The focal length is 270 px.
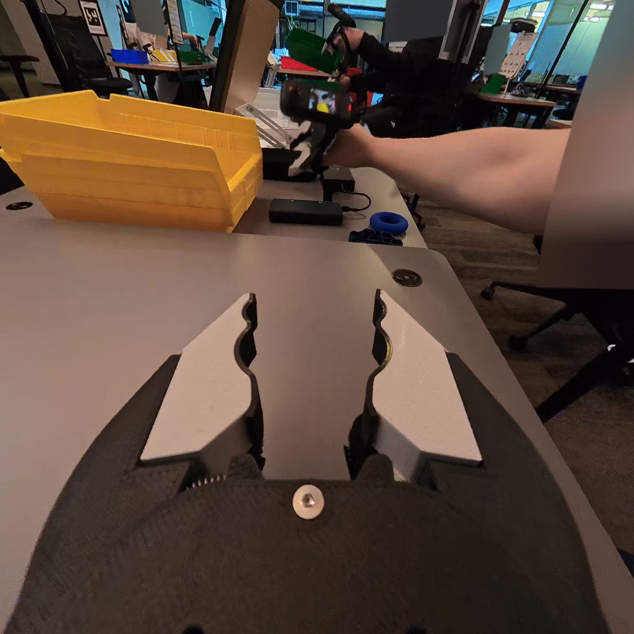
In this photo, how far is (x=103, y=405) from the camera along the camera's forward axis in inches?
7.04

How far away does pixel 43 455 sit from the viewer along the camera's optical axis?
0.155m

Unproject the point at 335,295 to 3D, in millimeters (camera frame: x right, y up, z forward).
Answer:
(20, 23, 281)

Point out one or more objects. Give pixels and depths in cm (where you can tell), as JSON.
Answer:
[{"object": "blue ring", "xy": [388, 222]}, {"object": "nested yellow bins", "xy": [137, 164], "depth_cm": 33.2}, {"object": "blue block", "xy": [373, 238]}, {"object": "black power pack", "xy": [305, 212], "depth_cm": 45.8}]

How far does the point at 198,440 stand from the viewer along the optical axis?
6.5cm

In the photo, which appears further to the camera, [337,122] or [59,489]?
[337,122]

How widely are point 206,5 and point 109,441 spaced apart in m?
7.151

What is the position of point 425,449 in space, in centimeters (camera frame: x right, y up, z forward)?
(2.5, -3.1, 6.2)

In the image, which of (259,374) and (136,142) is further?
(136,142)

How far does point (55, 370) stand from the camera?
19.6cm

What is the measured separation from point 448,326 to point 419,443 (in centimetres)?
21.9

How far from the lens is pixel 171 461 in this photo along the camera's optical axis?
0.201 feet

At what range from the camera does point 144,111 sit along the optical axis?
1.511ft

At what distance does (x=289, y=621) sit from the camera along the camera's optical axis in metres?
0.038

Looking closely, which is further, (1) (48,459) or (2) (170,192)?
(2) (170,192)

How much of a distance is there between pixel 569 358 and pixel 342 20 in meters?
1.859

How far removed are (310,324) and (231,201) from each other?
0.232m

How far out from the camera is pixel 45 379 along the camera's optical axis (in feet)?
0.625
